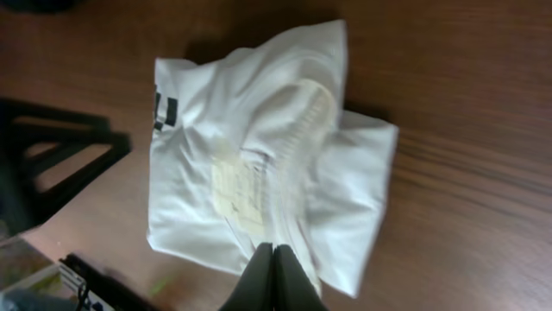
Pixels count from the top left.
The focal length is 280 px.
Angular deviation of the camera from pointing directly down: 33°
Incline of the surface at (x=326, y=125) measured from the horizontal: 50°
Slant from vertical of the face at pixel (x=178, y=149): 75°
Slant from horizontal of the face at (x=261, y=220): 6°
